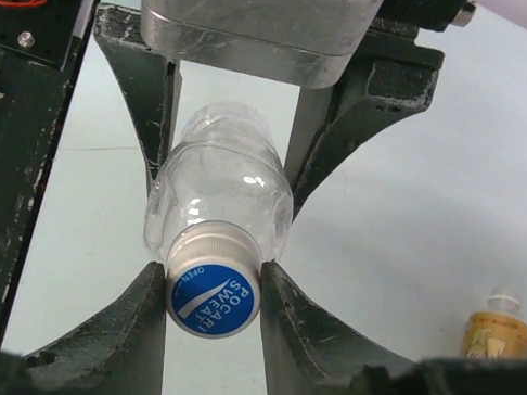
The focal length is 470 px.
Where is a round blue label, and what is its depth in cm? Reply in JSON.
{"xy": [213, 293], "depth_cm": 13.4}
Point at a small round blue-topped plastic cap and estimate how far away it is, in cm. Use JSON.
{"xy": [213, 258], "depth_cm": 13.2}
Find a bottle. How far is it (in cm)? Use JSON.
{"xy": [500, 334], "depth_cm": 49.3}
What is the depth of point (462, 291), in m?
0.560
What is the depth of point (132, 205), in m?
0.434
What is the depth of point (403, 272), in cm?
53.3
